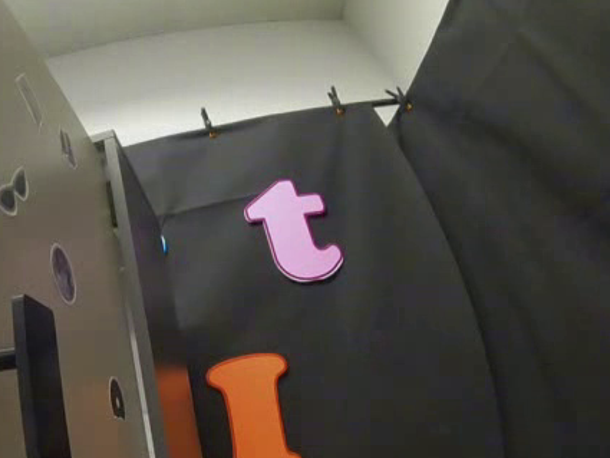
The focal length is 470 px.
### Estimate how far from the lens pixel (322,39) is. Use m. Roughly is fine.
I'd estimate 1.91 metres.

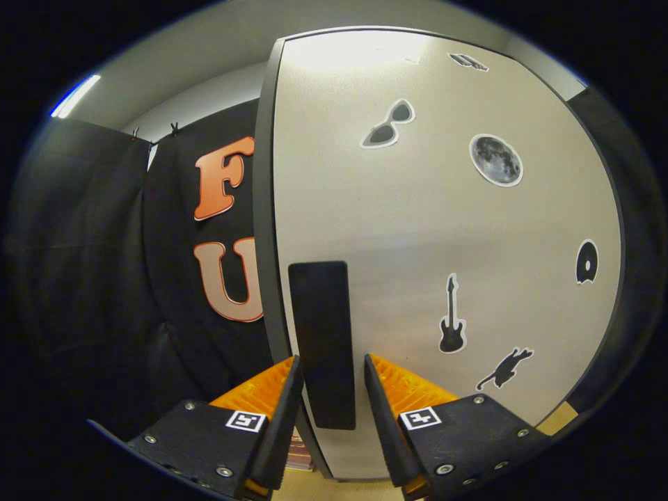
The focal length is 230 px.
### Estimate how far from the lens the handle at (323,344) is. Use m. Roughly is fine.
I'd estimate 0.12 metres.

